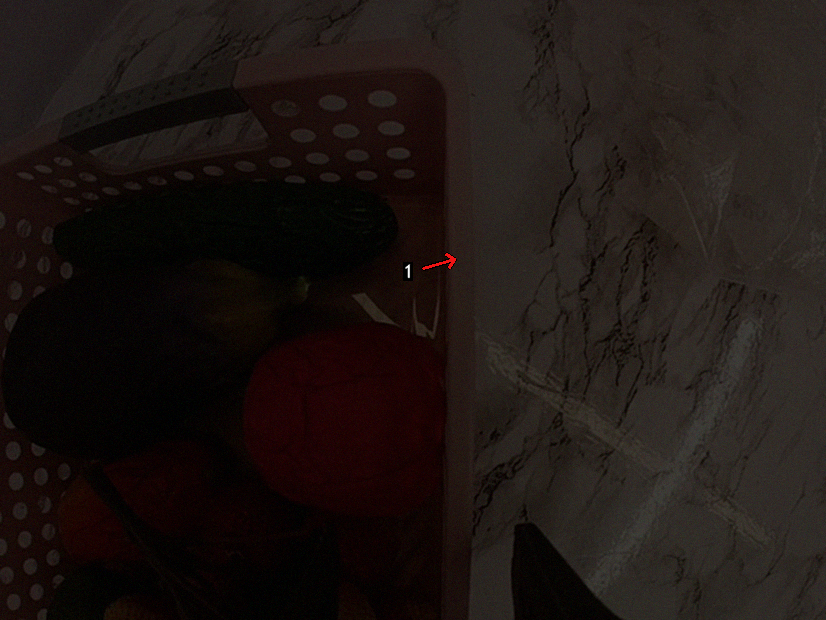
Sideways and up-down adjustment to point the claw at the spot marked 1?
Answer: right: 6 mm, then up: 60 mm
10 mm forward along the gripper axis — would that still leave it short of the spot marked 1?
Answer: yes
